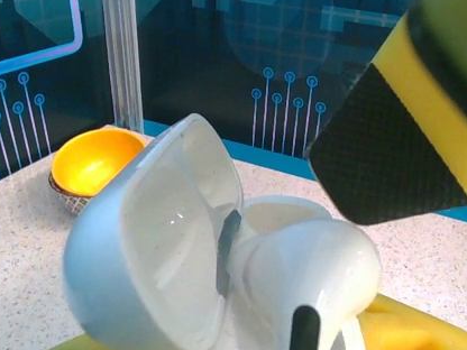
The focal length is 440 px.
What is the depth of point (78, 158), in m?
0.538
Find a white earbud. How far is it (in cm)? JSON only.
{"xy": [309, 275], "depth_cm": 5.1}
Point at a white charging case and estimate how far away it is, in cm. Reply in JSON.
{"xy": [149, 242], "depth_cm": 4.7}
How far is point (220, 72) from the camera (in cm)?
72.9
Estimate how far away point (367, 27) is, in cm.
60.5
